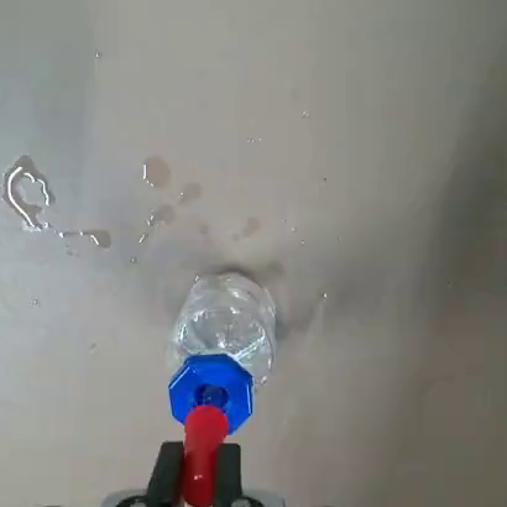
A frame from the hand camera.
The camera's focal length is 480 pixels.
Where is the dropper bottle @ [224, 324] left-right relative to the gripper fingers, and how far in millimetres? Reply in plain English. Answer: My estimate is 6 millimeters to the right.
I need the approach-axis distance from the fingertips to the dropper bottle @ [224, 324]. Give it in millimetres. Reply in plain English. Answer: The dropper bottle @ [224, 324]: 87 millimeters.
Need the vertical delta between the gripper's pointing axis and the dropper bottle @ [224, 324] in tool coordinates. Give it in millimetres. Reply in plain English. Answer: Looks like 32 millimeters up.
